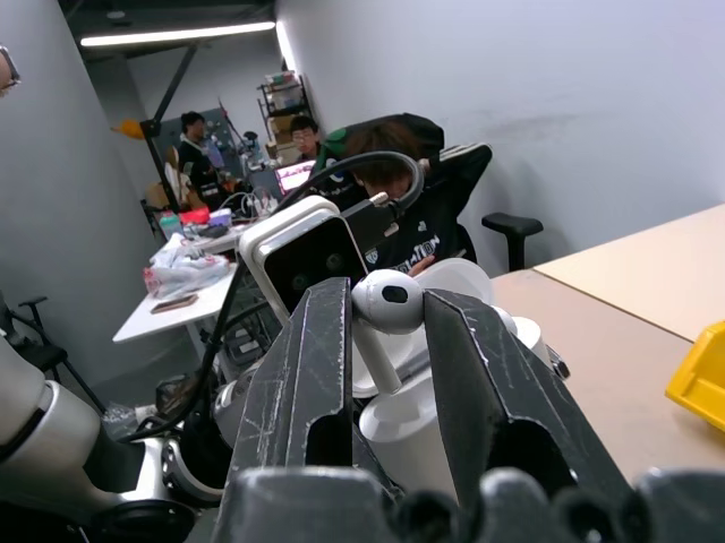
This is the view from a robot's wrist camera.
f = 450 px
The estimated distance from the surface at (159, 472) to the earbuds at (385, 308) is 28 centimeters.
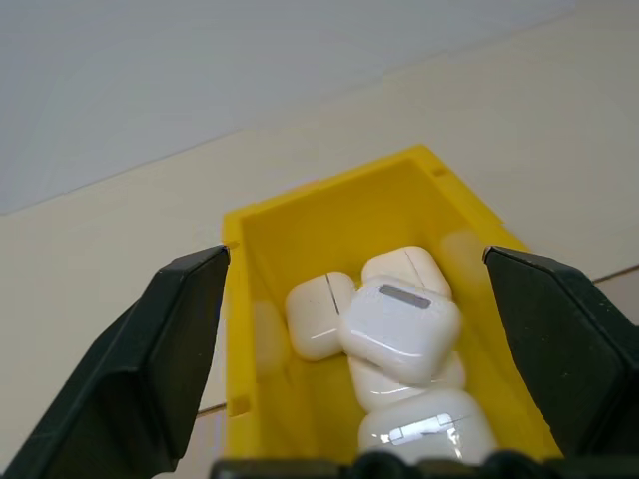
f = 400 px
The estimated distance from the white case at (399, 327) to the surface at (419, 69) is 39 centimeters.
